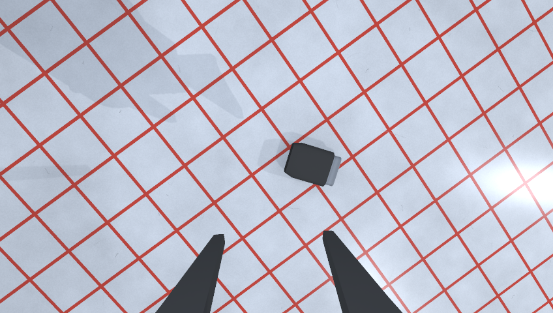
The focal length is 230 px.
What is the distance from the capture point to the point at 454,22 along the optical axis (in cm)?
17.1

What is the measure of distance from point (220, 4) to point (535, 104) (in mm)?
256

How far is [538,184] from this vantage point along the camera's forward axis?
18.8 centimetres

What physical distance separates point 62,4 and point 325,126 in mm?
197

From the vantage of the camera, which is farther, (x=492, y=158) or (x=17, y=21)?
(x=492, y=158)

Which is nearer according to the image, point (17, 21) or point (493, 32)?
point (17, 21)

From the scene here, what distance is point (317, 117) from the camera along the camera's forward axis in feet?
0.559

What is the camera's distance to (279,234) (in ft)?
0.579

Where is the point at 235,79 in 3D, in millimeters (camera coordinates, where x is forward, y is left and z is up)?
(164, 29, 55)

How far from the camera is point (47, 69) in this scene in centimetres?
15.4

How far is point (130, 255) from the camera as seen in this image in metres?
0.170

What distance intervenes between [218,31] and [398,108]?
0.473ft

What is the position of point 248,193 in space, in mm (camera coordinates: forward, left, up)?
(172, 21, -28)

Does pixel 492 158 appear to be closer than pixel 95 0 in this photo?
No

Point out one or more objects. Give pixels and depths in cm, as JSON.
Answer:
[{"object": "plug", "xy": [312, 164], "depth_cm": 16.1}]

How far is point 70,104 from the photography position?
0.517ft

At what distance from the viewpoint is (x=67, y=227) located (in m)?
0.165

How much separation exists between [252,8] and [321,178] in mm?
130
